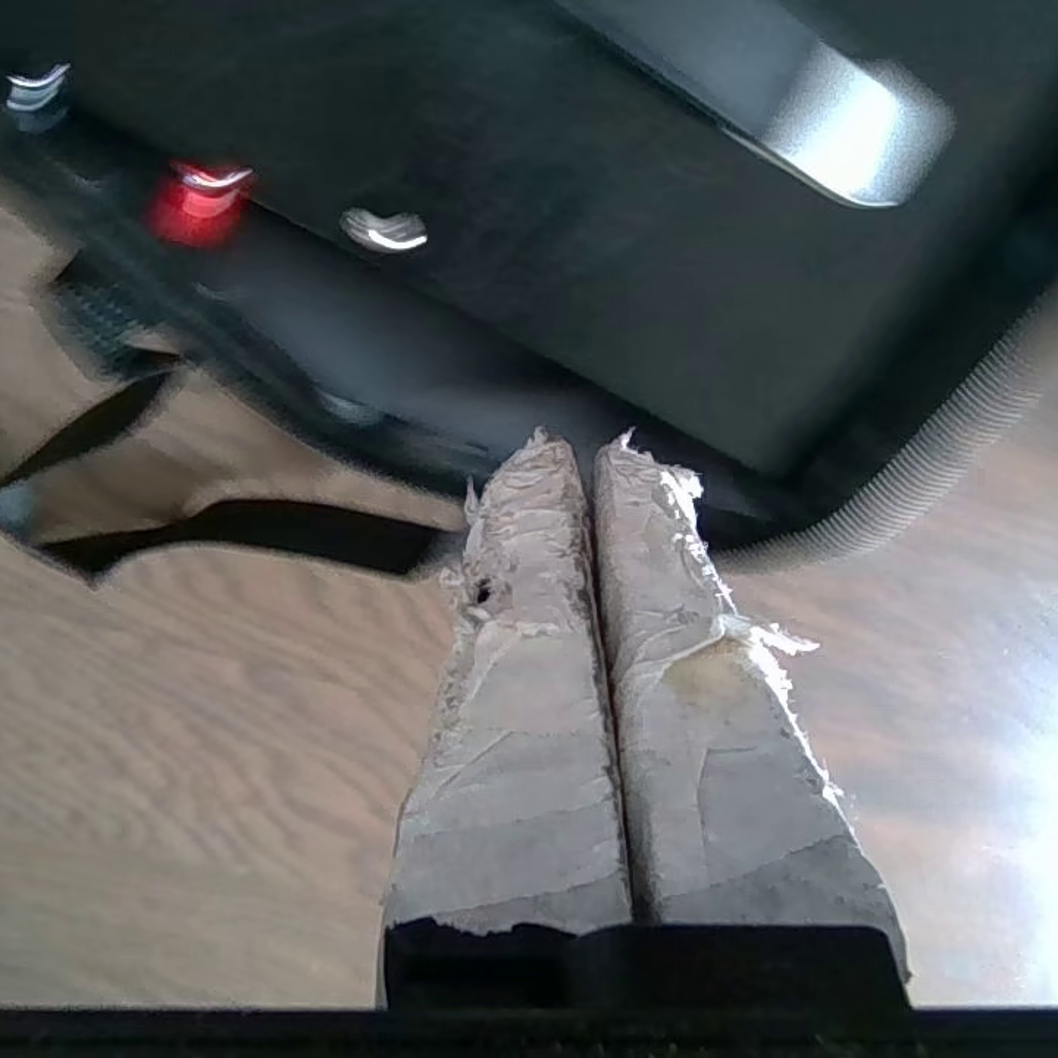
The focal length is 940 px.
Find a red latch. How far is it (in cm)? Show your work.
Location: (200, 196)
Edge pixels: (160, 189), (239, 215)
Apparent size = √((239 - 160)² + (215 - 189)²) = 83 px
Physical size ≈ 1.8 cm
Depth = focal length × physical size / apparent size = 940 × 1.8 / 83 = 20.4 cm
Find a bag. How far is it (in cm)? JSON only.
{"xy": [697, 222], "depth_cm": 23.9}
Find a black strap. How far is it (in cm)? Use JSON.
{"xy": [293, 526], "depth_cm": 39.5}
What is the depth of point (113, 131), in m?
0.212
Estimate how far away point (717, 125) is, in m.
0.229
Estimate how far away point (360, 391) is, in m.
0.232
